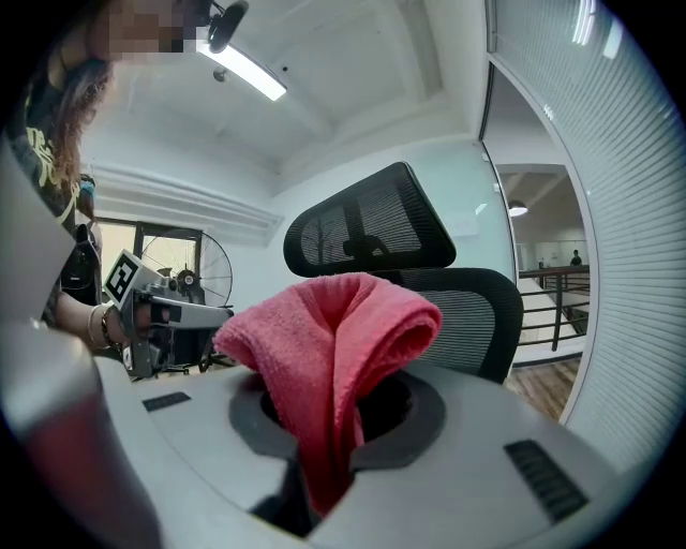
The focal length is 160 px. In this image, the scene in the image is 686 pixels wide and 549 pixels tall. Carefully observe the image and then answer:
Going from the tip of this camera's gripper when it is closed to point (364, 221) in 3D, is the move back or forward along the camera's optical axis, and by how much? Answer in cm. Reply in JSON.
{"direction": "forward", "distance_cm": 18.7}

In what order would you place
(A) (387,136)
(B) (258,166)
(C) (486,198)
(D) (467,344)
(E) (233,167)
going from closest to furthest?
(D) (467,344) < (C) (486,198) < (A) (387,136) < (E) (233,167) < (B) (258,166)

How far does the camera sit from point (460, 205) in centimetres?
123.5

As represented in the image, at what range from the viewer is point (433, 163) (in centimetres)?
135.2

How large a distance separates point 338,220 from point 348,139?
2397mm

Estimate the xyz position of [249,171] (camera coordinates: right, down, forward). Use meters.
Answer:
(-1.596, -1.685, 2.257)

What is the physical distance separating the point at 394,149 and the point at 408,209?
6.479ft

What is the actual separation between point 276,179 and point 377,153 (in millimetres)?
2021

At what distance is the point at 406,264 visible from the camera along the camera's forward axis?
25.1 cm

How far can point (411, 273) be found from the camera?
0.289 m

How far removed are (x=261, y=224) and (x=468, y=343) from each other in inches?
119.27

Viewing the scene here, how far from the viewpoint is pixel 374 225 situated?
0.277 m

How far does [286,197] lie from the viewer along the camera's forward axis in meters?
2.458

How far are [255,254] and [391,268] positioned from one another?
2802 millimetres

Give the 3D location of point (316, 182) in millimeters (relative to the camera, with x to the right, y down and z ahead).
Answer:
(-387, -1265, 2150)

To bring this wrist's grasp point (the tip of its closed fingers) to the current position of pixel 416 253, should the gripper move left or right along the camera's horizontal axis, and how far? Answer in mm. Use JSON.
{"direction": "right", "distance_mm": 114}

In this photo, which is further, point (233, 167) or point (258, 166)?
point (258, 166)

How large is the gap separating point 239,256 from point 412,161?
8.942ft

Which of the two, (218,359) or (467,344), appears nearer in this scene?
(467,344)

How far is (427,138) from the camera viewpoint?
54.73 inches

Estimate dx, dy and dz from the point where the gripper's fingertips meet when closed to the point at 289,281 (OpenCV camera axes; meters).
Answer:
(-0.801, 0.111, 2.258)

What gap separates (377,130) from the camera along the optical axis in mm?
1734

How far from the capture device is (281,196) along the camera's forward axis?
253.5 cm

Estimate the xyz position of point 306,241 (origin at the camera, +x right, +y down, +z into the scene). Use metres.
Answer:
(-0.088, -0.067, 0.369)

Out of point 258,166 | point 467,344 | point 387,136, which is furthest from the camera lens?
point 258,166

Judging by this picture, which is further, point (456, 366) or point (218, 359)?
point (218, 359)

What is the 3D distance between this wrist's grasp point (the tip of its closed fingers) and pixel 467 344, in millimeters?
249
